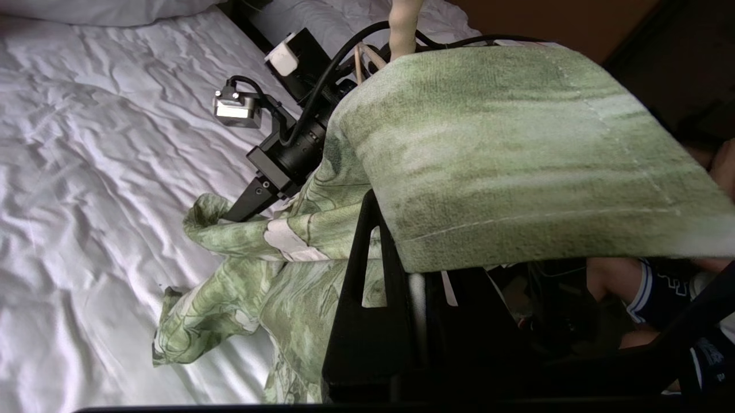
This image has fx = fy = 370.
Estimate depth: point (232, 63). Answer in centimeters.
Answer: 97.3
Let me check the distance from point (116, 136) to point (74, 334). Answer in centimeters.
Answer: 35.8
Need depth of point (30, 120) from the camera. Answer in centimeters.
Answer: 57.5
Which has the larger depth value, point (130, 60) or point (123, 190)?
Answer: point (130, 60)
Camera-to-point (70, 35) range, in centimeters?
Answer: 76.2
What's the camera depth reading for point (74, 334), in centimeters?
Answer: 41.0
